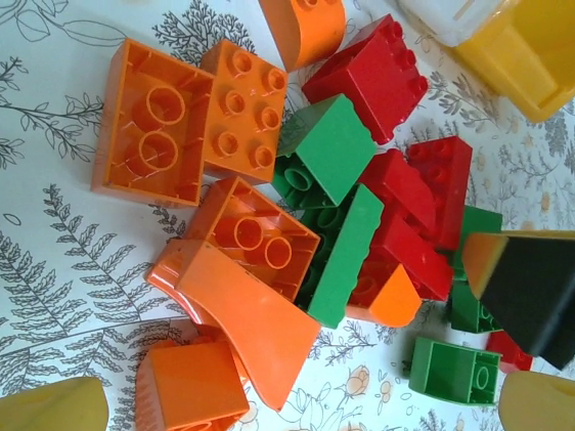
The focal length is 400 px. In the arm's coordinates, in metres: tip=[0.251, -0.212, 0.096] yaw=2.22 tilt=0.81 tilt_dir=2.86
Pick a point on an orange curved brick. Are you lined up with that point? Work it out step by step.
Orange curved brick: at (272, 335)
Going straight down, the gripper lands at: (182, 341)
Error right in the image ≈ 0.027 m
Error up in the image ≈ 0.001 m
Image right, in the arm's axes = (cos(yaw), sin(yaw)) = (cos(2.22), sin(2.22)) = (-0.605, 0.797)
Image up, in the arm's axes = (-sin(yaw), cos(yaw)) = (-0.797, -0.605)
Move = error right × image right + error up × image up = 0.027 × (-0.605, 0.797) + 0.001 × (-0.797, -0.605) = (-0.017, 0.021) m
Goal = tip + move = (0.251, -0.212) + (-0.017, 0.021) = (0.234, -0.191) m
Distance to move = √((-0.017)² + 0.021²) = 0.027 m
Lined up (within 0.02 m)? 0.027 ≥ 0.02, so no
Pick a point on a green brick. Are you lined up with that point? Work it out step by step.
Green brick: at (449, 373)
Going straight down, the gripper lands at: (182, 341)
Error right in the image ≈ 0.152 m
Error up in the image ≈ -0.041 m
Image right, in the arm's axes = (cos(yaw), sin(yaw)) = (cos(2.22), sin(2.22)) = (-0.605, 0.797)
Image up, in the arm's axes = (-sin(yaw), cos(yaw)) = (-0.797, -0.605)
Move = error right × image right + error up × image up = 0.152 × (-0.605, 0.797) + (-0.041) × (-0.797, -0.605) = (-0.059, 0.146) m
Goal = tip + move = (0.251, -0.212) + (-0.059, 0.146) = (0.192, -0.066) m
Distance to move = √((-0.059)² + 0.146²) = 0.157 m
Lined up (within 0.02 m)? 0.157 ≥ 0.02, so no
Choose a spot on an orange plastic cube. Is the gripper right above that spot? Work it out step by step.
Orange plastic cube: at (149, 153)
Going straight down, the gripper lands at: (182, 341)
Error right in the image ≈ -0.011 m
Error up in the image ≈ 0.068 m
Image right, in the arm's axes = (cos(yaw), sin(yaw)) = (cos(2.22), sin(2.22)) = (-0.605, 0.797)
Image up, in the arm's axes = (-sin(yaw), cos(yaw)) = (-0.797, -0.605)
Move = error right × image right + error up × image up = -0.011 × (-0.605, 0.797) + 0.068 × (-0.797, -0.605) = (-0.048, -0.050) m
Goal = tip + move = (0.251, -0.212) + (-0.048, -0.050) = (0.203, -0.262) m
Distance to move = √((-0.048)² + (-0.050)²) = 0.069 m
Lined up (within 0.02 m)? 0.069 ≥ 0.02, so no
